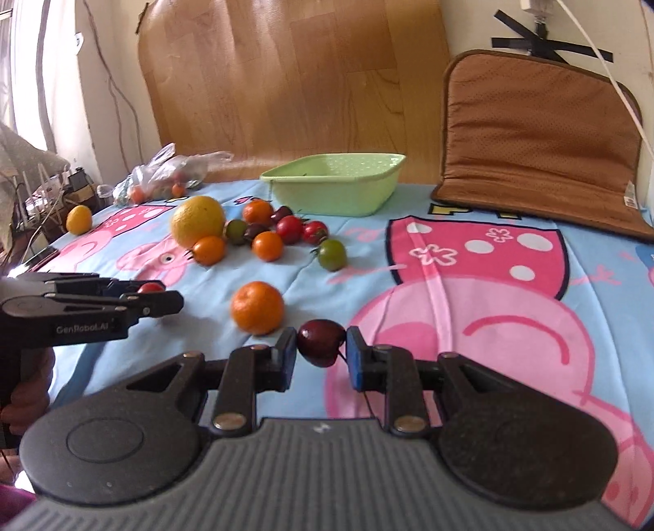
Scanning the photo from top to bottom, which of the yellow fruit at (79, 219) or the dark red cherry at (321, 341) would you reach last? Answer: the dark red cherry
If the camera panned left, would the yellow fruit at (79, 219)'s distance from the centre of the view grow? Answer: no
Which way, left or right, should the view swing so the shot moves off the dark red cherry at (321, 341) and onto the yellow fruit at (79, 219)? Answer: left
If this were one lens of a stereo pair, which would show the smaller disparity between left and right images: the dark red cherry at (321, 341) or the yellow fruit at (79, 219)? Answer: the yellow fruit
